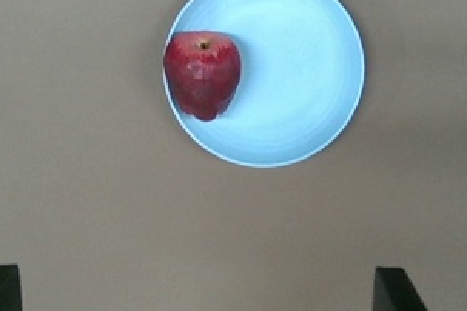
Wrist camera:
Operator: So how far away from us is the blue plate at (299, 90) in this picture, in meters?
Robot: 0.612 meters
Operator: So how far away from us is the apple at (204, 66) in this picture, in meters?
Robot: 0.552 meters
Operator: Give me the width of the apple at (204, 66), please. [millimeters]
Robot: 70 millimeters
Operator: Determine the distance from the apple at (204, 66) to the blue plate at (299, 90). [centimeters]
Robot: 11.4 centimeters
